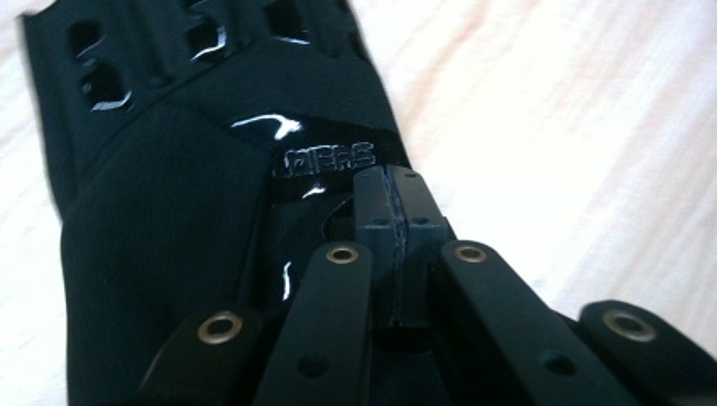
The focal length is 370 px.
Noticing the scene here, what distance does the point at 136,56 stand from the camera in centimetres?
11.0

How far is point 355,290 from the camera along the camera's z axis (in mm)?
66

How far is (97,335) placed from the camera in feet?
0.290

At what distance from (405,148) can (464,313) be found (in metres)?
0.063

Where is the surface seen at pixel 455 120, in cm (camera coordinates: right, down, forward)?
(3.4, -2.9, 13.0)

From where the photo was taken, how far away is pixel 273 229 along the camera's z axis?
0.335 feet

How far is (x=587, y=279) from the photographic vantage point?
0.397 feet

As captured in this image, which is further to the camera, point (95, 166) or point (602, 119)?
point (602, 119)

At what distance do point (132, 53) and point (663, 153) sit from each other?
0.187 m

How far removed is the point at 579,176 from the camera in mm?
130

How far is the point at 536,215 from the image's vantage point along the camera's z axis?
4.90 inches

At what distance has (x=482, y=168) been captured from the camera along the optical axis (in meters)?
0.127

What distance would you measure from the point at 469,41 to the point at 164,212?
0.400 ft

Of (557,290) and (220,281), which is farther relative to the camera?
(557,290)

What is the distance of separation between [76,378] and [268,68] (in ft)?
0.320

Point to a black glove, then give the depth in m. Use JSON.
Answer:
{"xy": [195, 195], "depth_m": 0.102}

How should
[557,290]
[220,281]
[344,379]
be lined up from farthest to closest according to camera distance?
[557,290] → [220,281] → [344,379]

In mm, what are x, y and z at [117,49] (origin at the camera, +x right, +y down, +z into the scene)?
(-73, -46, 110)
